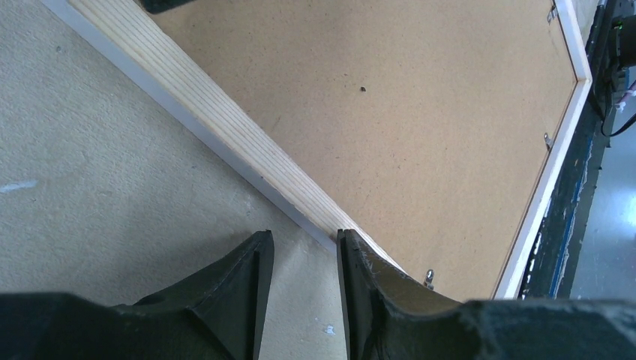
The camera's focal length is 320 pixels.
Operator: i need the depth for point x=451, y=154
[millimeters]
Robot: It's 222 mm away.
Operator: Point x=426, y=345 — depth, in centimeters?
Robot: Depth: 4.2 cm.
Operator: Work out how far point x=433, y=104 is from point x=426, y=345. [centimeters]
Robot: The distance is about 18.9 cm.
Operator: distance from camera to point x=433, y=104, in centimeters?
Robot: Looks like 20.7 cm.
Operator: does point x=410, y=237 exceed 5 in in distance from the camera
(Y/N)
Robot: Y
